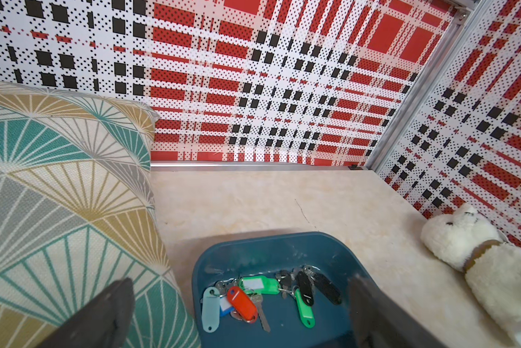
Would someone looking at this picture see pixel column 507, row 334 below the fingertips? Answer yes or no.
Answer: yes
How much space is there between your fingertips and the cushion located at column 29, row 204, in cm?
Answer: 19.1
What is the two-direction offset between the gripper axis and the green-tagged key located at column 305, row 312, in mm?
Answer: 94 right, 240 down
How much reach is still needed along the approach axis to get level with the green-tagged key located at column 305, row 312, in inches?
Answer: 5.5
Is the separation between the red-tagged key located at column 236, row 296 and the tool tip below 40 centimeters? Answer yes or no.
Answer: yes
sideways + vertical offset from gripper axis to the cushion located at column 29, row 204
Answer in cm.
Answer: 16.7 left, 2.5 down
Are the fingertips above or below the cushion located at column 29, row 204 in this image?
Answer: below
